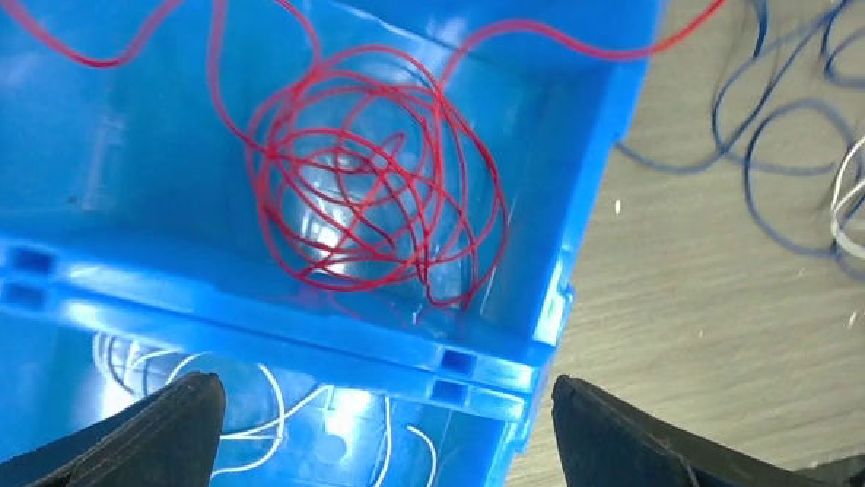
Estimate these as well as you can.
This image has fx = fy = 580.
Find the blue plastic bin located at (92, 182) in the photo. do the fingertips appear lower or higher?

Lower

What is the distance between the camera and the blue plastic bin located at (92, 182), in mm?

257 mm

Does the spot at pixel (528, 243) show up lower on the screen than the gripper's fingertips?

No

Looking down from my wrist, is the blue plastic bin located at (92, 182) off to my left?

Yes

